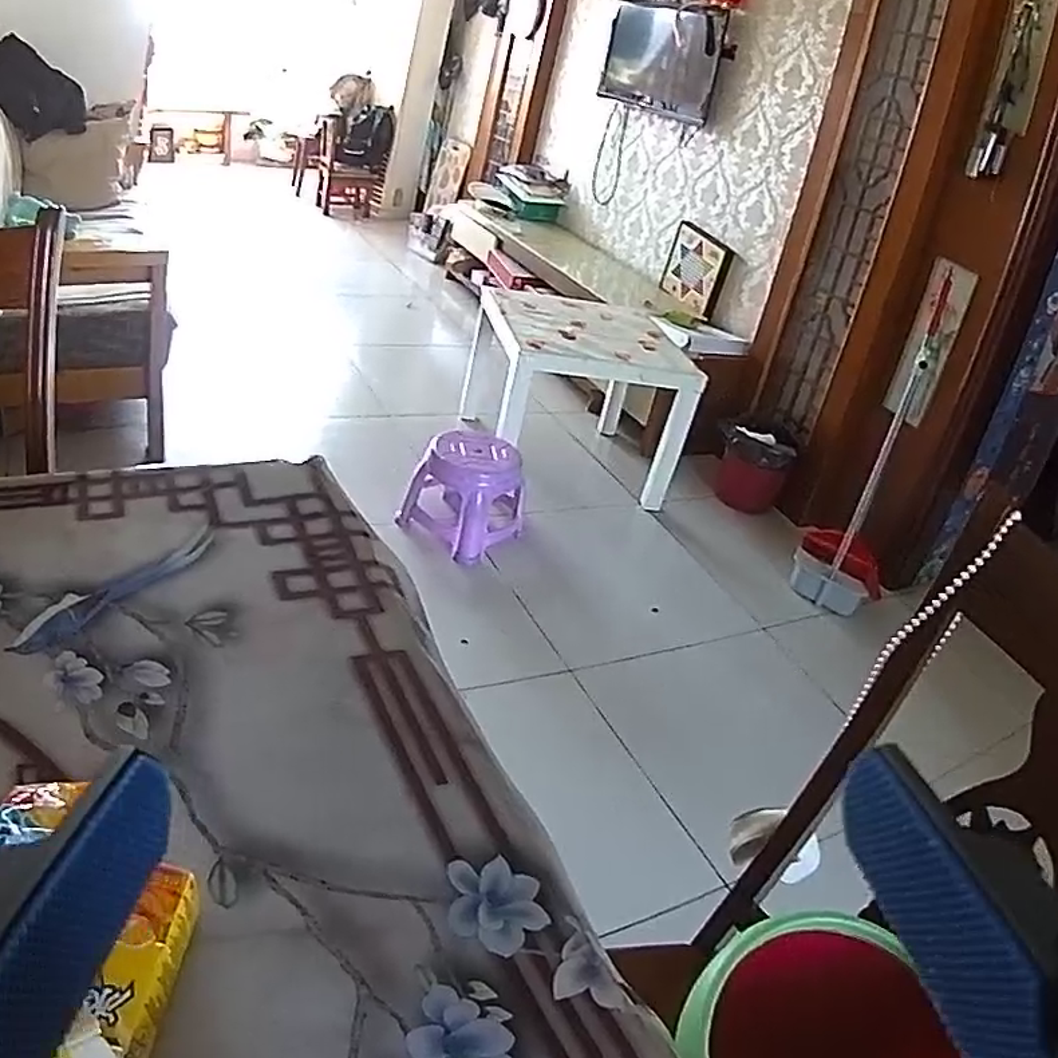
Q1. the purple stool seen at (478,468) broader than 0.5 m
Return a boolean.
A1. false

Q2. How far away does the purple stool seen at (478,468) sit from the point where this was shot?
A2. around 1.94 m

